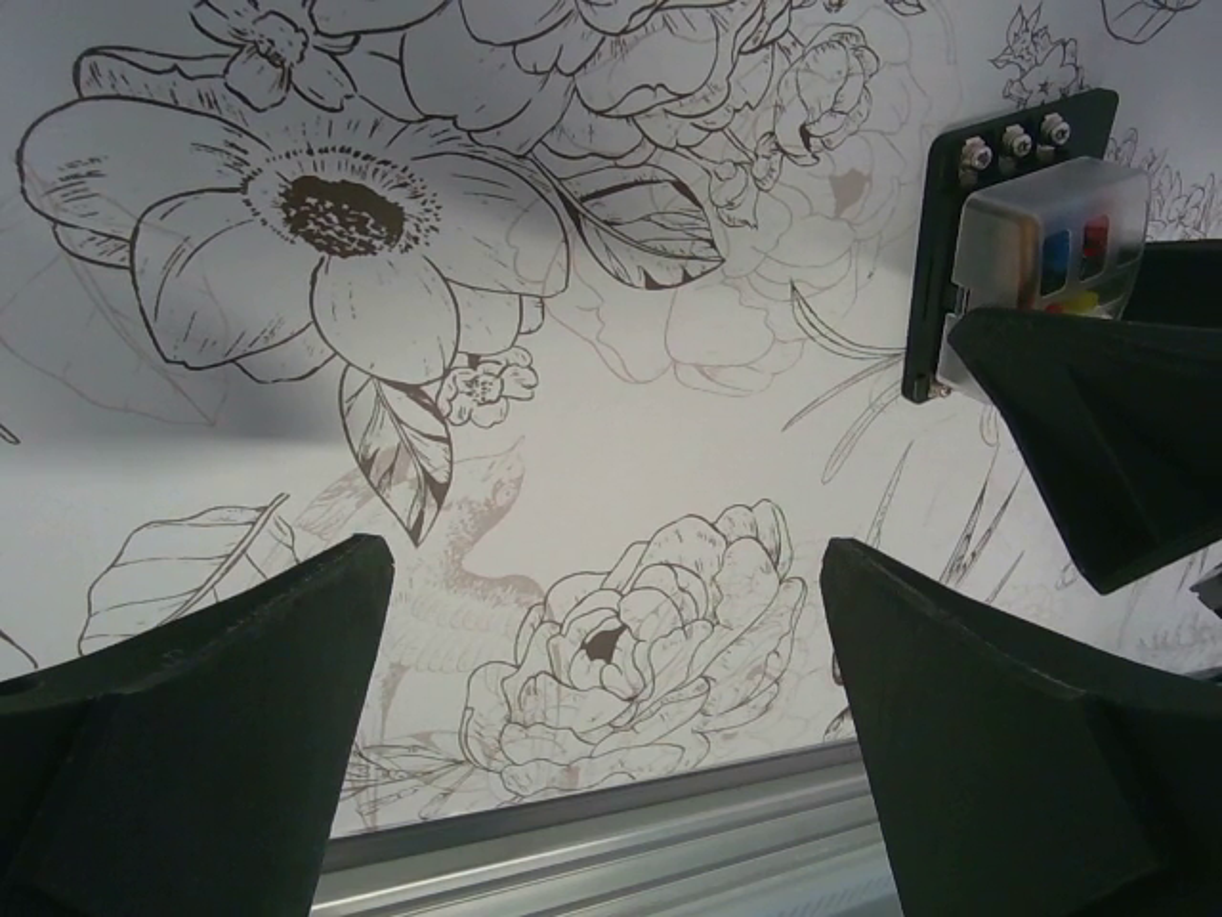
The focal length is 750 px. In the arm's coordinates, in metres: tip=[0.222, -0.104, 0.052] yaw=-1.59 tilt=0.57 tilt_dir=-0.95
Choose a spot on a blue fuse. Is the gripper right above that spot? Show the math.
Blue fuse: pixel (1054, 266)
Spot straight below the gripper: (496, 439)
Error right in the image ~ 0.152 m
Error up in the image ~ 0.032 m
Image right, in the arm's axes = (cos(yaw), sin(yaw)) = (cos(-1.59), sin(-1.59)) = (-0.019, -1.000)
Image up, in the arm's axes = (-sin(yaw), cos(yaw)) = (1.000, -0.019)
Move = error right * image right + error up * image up = 0.152 * (-0.019, -1.000) + 0.032 * (1.000, -0.019) = (0.029, -0.153) m
Goal = tip + move = (0.222, -0.104) + (0.029, -0.153) = (0.251, -0.257) m
Length of the move = sqrt(0.029**2 + (-0.153)**2) = 0.156 m
Lined up (within 0.02 m)? 0.156 >= 0.02, so no
